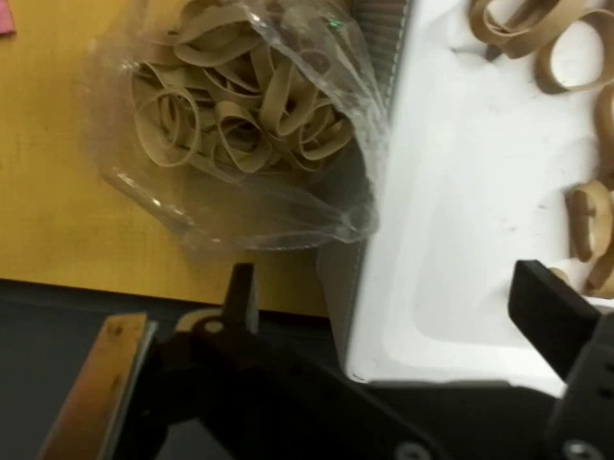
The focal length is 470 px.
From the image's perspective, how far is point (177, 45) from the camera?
0.838 feet

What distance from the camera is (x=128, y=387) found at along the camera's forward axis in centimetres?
9.3

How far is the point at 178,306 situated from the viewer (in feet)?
1.662

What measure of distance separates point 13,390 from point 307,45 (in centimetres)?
43.4

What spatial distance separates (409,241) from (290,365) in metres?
0.223

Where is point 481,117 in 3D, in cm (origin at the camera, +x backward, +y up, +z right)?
(-27.6, 6.6, 10.2)

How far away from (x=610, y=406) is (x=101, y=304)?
1.669 ft

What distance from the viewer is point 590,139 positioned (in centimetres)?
28.4

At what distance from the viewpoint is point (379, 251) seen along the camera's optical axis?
307mm

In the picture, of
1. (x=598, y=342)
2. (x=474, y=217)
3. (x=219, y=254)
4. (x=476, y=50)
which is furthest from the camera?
(x=219, y=254)

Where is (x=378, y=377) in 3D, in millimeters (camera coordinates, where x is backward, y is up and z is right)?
(-348, -110, 53)

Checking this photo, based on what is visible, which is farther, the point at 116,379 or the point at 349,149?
the point at 349,149

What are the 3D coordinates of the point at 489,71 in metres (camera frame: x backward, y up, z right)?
(-0.266, 0.089, 0.103)

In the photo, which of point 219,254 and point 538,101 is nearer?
point 538,101

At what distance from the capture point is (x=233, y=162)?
289 mm

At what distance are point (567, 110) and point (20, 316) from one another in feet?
1.754

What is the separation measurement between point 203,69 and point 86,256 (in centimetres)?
29.4

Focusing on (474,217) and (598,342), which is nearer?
(598,342)

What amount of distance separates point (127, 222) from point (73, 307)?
4.91 inches

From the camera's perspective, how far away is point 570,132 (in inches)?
11.11

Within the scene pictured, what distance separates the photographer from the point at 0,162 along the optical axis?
43.8 centimetres

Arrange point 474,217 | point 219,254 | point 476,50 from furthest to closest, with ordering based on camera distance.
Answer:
point 219,254 → point 474,217 → point 476,50

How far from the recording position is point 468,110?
0.274 metres
